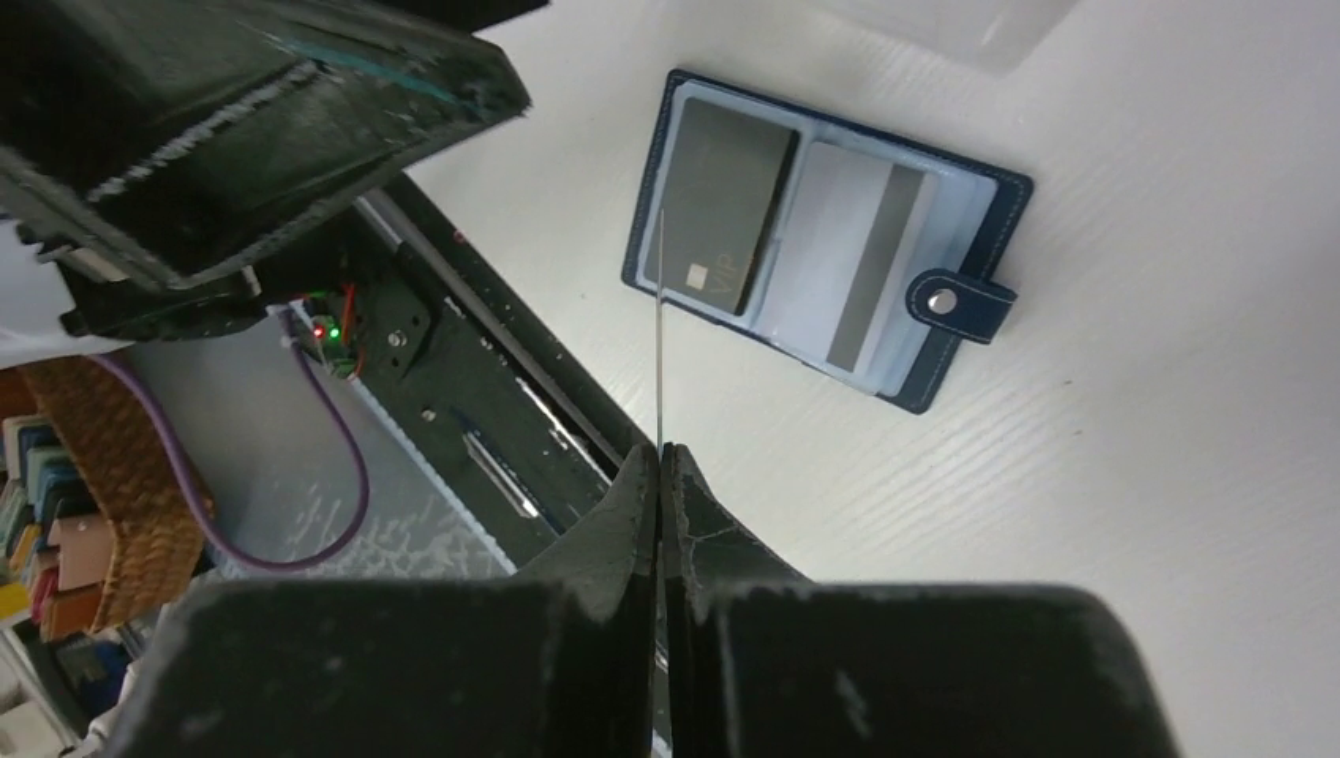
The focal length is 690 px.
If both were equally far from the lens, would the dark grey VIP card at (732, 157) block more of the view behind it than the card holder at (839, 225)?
no

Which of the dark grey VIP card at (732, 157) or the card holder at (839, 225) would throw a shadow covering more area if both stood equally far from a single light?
the card holder

